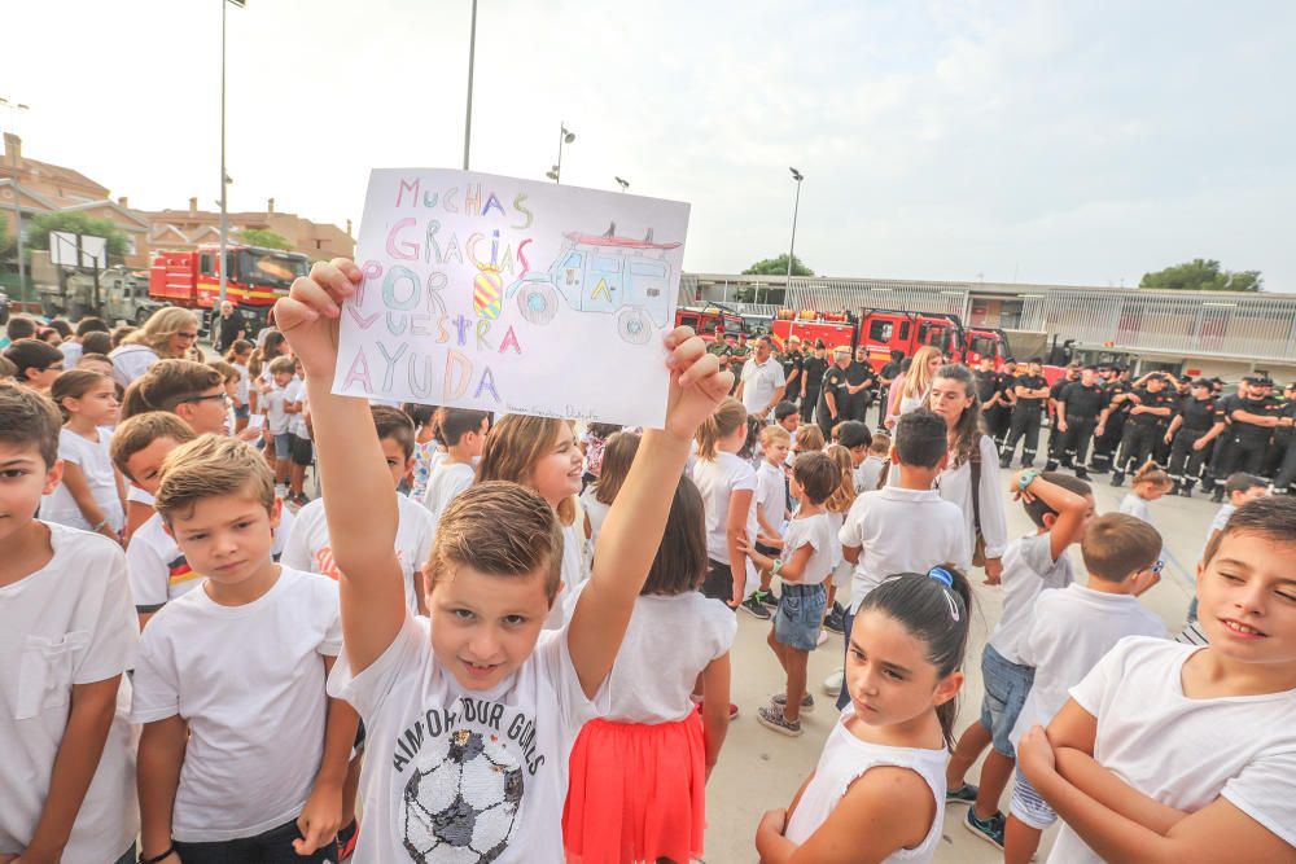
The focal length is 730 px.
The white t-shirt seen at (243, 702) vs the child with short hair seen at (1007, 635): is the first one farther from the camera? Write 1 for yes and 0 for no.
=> 0
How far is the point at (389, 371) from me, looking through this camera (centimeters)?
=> 99 centimeters
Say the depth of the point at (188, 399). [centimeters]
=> 227 centimeters
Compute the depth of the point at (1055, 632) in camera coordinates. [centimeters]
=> 179 centimeters
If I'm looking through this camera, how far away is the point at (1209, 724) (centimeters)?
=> 107 centimeters
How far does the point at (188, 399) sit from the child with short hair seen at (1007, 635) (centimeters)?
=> 255 centimeters
